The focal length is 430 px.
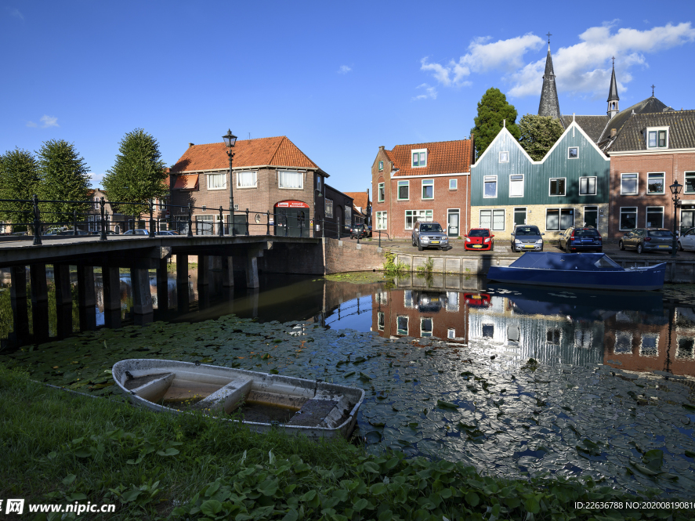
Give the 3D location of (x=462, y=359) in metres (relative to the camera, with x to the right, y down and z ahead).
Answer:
(2.72, 2.34, 10.10)

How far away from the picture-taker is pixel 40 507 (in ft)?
10.7

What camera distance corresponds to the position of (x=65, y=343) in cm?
1214

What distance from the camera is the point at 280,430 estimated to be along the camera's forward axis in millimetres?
5155

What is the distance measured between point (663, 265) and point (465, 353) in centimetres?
1482

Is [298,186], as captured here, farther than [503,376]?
Yes

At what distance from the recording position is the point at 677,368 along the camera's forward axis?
9425 millimetres

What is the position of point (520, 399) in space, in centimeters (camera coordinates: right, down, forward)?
(303, 244, 746)

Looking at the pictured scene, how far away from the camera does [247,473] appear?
3.73 m

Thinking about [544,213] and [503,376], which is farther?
[544,213]

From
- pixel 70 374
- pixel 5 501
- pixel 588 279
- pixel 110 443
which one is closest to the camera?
pixel 5 501

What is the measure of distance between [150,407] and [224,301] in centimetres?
1525

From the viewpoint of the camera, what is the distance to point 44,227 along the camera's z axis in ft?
123

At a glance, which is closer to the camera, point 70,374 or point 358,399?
point 358,399

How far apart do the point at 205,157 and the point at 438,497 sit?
42.2 meters

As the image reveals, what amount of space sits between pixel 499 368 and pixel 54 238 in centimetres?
1683

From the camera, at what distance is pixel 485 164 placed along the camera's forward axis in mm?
38368

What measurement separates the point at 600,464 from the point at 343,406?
336 centimetres

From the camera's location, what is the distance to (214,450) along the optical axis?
14.9 ft

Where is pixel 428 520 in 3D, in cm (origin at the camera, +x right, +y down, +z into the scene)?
(62, 200, 328)

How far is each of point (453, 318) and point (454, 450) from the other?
10.00 m

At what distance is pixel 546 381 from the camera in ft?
27.7

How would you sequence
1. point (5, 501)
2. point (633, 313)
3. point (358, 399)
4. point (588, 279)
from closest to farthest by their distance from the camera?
point (5, 501)
point (358, 399)
point (633, 313)
point (588, 279)
